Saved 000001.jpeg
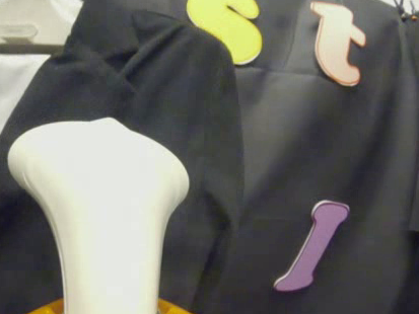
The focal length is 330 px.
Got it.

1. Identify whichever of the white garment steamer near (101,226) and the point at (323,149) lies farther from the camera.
The point at (323,149).
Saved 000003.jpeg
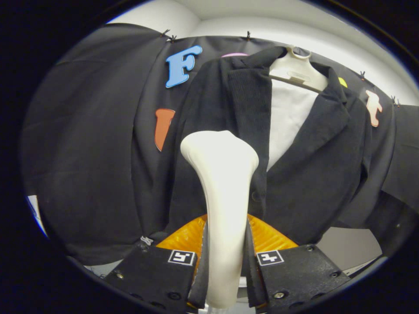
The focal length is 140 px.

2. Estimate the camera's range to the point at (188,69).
0.698m.
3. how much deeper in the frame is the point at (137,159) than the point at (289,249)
0.822m.
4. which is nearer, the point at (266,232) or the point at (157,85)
The point at (266,232).
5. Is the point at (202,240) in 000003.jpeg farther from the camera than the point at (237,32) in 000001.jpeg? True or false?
False.
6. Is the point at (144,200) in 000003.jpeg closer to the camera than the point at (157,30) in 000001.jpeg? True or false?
False.
